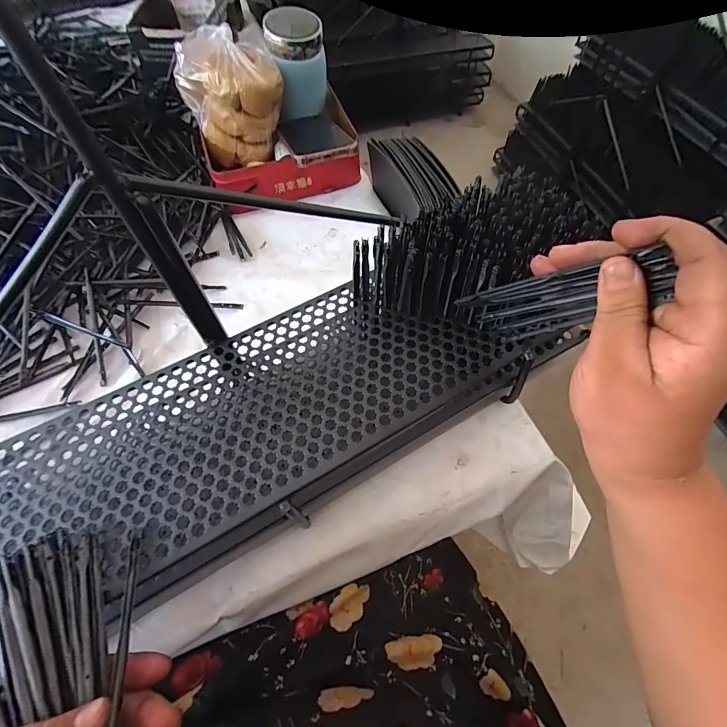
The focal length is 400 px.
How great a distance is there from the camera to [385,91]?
140.0 centimetres

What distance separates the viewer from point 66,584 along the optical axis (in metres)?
0.235

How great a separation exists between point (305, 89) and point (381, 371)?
18.19 inches

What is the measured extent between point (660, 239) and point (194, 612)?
1.249 feet

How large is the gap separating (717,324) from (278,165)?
499 mm

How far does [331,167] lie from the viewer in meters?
0.534

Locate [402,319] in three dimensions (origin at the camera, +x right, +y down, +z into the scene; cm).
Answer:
(3.3, -3.8, 33.6)

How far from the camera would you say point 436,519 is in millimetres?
342

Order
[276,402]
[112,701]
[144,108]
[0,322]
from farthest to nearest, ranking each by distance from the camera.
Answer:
[144,108] > [0,322] > [276,402] > [112,701]

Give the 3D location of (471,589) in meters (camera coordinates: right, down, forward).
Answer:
(0.104, 0.218, 0.382)

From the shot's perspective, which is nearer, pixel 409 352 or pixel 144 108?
pixel 409 352

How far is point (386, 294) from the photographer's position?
0.338 metres

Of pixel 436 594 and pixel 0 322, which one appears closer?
pixel 436 594

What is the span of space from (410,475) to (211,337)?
20.6 cm

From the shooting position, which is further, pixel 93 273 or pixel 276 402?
pixel 93 273

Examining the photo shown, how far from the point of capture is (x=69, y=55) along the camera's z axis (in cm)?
62.8

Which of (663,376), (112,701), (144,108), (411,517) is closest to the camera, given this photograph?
(663,376)

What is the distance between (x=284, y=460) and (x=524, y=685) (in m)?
0.306

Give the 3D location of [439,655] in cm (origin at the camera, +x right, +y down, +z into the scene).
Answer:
(6.1, 23.7, 32.2)

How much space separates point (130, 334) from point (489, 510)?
408 millimetres

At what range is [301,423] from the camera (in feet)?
0.960

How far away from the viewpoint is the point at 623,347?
0.189m

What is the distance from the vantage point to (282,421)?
29.4 centimetres
